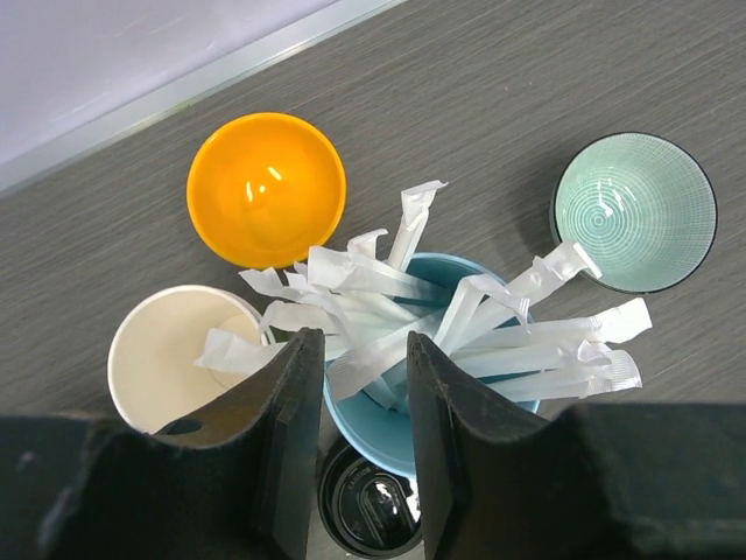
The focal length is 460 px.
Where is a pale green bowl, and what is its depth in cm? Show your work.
Pixel: (633, 198)
Opposite edges: (578, 154), (695, 268)
Size in pixels = √((695 - 578)² + (268 - 154)²) = 163 px
Real size ≈ 11.0 cm
Distance = focal length × real size / size in pixels = 460 × 11.0 / 163 = 31.0 cm
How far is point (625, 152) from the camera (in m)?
0.326
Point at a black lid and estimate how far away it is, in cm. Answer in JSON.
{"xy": [368, 506], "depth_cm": 31.4}
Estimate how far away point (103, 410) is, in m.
0.367
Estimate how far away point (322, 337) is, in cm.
13.8
